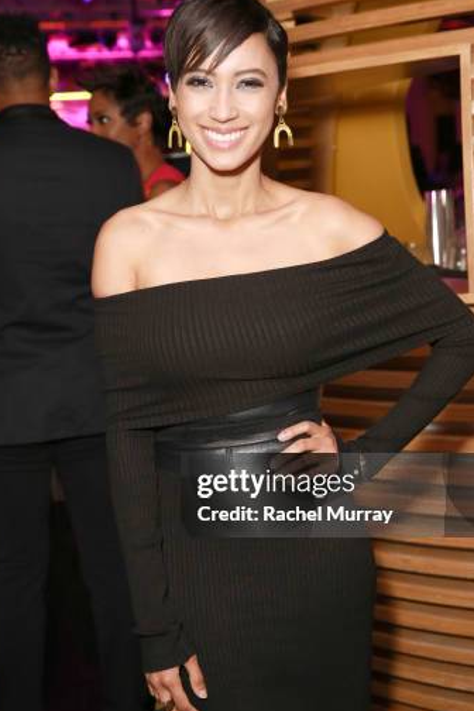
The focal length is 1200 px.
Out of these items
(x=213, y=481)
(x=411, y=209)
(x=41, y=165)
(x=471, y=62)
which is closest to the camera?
(x=213, y=481)

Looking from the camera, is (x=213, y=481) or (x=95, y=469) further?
(x=95, y=469)

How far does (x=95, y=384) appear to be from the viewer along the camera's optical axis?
3.18 metres

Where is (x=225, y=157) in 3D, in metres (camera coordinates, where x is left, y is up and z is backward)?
(0.02, 0.32, -1.92)

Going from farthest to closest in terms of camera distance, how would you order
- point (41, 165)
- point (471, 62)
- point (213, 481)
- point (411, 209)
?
point (411, 209), point (41, 165), point (471, 62), point (213, 481)

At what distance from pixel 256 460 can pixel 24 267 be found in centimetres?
134

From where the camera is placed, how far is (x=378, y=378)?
2894 millimetres

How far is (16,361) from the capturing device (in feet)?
10.3

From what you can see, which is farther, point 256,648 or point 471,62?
point 471,62

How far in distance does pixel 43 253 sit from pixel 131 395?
123cm

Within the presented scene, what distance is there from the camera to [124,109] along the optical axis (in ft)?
14.4

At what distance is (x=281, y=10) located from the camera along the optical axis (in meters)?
2.97

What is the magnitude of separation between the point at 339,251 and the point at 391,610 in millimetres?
1208

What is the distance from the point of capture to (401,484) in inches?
115

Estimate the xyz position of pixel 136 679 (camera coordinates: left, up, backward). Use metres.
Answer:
(0.28, -0.90, -3.34)

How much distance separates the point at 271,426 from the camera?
1.93m

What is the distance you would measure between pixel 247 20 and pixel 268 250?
0.37 metres

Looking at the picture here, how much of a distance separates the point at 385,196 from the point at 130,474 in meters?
1.99

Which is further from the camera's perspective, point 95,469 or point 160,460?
point 95,469

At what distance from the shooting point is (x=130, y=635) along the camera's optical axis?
3.34 meters

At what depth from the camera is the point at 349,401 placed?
2.96 metres

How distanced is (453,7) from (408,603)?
54.9 inches

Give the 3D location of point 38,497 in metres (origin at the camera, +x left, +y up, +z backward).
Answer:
(0.53, -0.38, -3.22)
